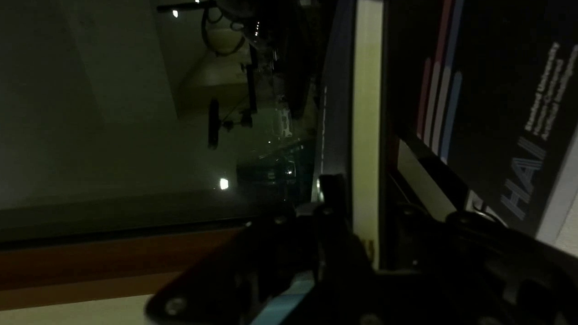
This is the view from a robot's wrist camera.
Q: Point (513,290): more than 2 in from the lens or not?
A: yes
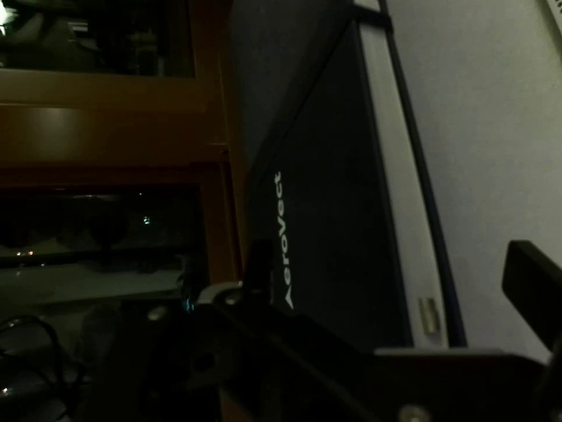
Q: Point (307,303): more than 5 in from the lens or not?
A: yes
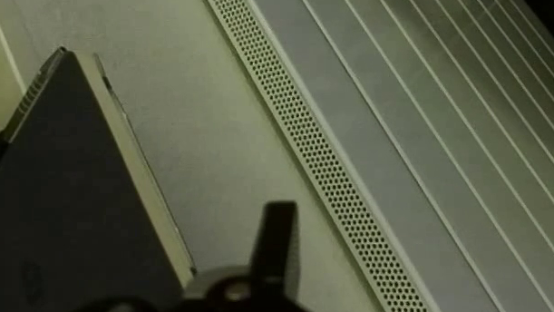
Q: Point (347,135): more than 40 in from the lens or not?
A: no
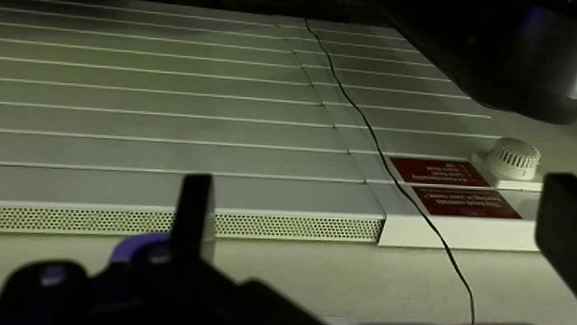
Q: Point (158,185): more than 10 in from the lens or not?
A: yes
